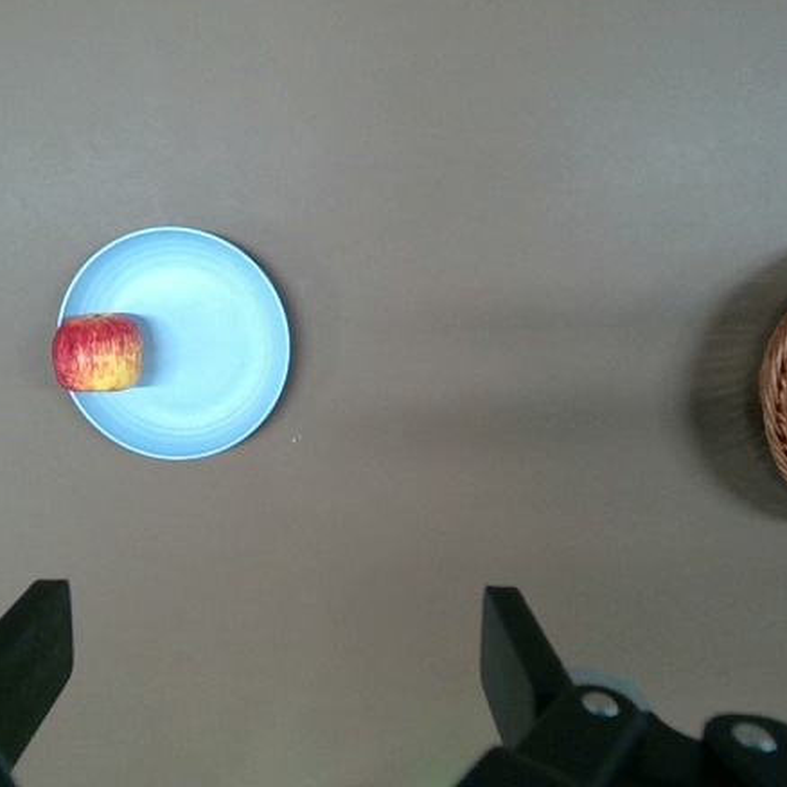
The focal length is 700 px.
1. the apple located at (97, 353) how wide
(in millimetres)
70
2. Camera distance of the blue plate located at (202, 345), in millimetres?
611
